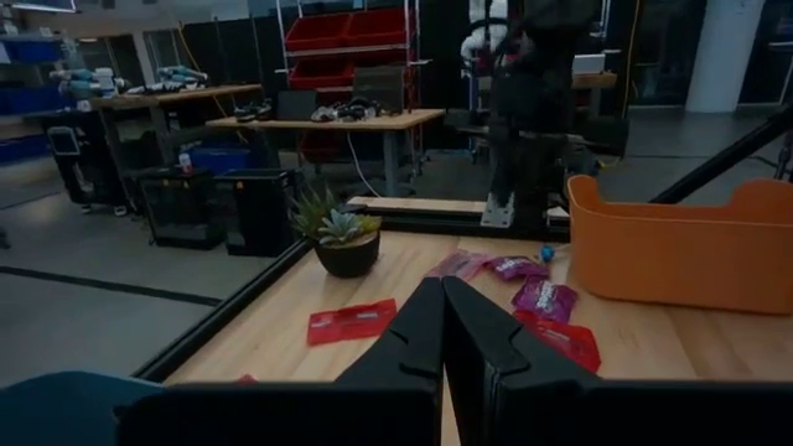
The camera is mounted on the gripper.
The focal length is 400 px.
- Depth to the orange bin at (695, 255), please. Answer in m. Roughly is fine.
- 0.44 meters.
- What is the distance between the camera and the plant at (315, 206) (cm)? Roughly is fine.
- 58 centimeters.
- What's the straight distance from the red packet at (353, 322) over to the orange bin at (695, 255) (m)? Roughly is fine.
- 0.40 meters.
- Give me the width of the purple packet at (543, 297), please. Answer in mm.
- 66 millimeters.
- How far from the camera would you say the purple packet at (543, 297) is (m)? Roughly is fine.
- 0.50 meters.
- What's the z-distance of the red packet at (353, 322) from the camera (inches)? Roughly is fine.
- 19 inches.
